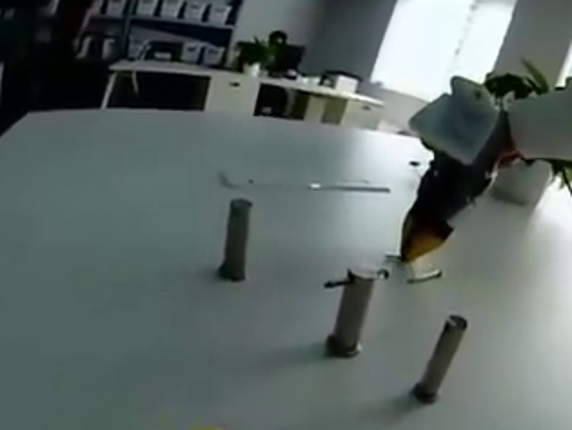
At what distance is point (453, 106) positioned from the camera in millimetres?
308

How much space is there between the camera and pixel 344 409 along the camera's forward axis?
211mm

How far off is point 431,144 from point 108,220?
33.8 centimetres

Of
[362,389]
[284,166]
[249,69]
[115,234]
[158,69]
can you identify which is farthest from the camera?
[249,69]

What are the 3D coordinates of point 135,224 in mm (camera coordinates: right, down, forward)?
(-163, 4, 390)

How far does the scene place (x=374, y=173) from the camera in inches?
29.69

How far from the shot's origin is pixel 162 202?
0.452 m

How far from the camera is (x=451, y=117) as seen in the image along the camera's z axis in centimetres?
31.0

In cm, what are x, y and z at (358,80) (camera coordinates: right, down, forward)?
(72.4, -150.9, 409.0)

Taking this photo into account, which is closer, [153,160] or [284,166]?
[153,160]

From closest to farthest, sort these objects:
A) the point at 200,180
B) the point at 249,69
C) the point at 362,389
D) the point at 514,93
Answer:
the point at 362,389
the point at 200,180
the point at 514,93
the point at 249,69

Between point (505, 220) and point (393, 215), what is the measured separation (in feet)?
0.950

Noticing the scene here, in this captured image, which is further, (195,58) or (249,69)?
(195,58)

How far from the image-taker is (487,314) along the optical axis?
329 mm

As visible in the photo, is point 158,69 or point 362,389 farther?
point 158,69

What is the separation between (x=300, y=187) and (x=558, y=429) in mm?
464

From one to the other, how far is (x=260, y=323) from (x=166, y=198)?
9.80 inches

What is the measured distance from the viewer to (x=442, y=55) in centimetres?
337.8

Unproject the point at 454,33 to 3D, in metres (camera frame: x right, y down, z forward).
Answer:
(1.485, -1.842, 3.227)

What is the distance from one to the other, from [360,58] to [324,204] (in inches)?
179.36

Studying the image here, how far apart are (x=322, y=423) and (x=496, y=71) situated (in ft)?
10.528

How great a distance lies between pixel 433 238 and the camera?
37.9 cm

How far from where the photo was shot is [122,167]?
21.35 inches
